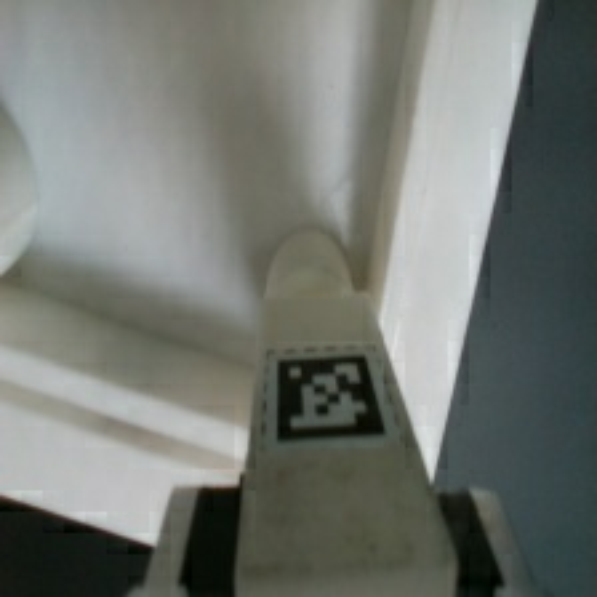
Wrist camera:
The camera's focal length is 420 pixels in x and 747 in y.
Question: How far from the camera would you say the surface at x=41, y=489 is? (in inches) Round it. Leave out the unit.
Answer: 6

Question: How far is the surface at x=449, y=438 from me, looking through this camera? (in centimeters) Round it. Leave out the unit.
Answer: 17

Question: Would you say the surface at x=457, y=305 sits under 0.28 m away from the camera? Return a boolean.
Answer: true

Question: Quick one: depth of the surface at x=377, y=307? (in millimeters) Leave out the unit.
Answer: 133

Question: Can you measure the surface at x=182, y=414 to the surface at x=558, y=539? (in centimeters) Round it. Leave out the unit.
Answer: 16

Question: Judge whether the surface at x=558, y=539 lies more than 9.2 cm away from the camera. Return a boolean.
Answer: true

